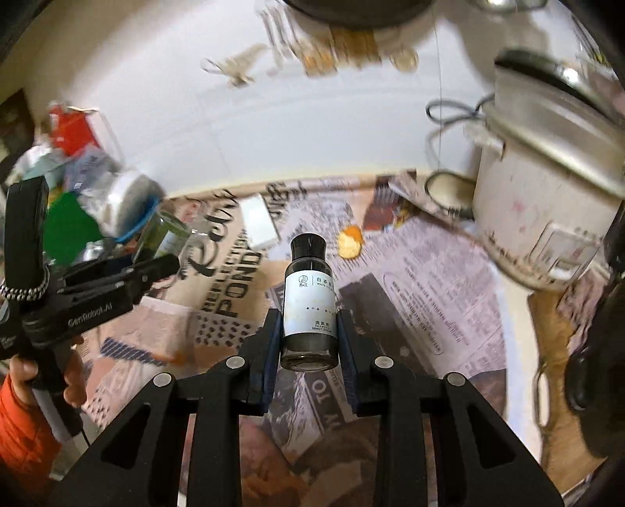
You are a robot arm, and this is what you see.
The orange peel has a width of 42 mm.
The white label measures 25 mm across.
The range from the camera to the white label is 109 mm.
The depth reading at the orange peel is 366 mm.
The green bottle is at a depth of 172 mm.
